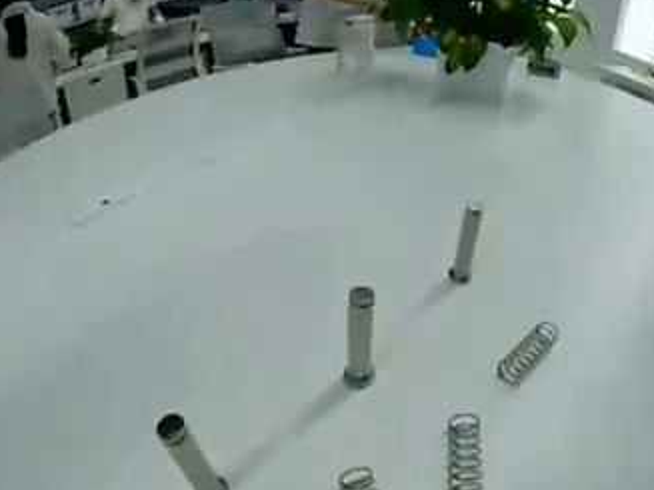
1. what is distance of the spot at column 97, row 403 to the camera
about 210 mm
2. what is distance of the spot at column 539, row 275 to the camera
about 291 mm
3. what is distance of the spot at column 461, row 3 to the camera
about 618 mm
